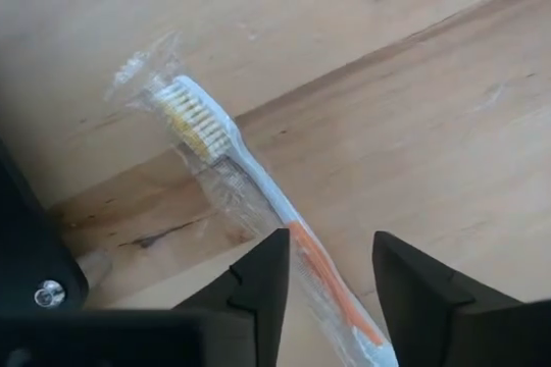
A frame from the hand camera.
### Which way is the toothbrush near 205,127, left or right of the gripper jaws?
Left for the toothbrush near 205,127.

### Distance from the jaw tips to the toothbrush near 205,127 along the approach axis?
It's 22 millimeters.

### How much higher or lower than the tool line is the toothbrush near 205,127, as seen by the wrist camera?
Looks like 35 millimeters up.

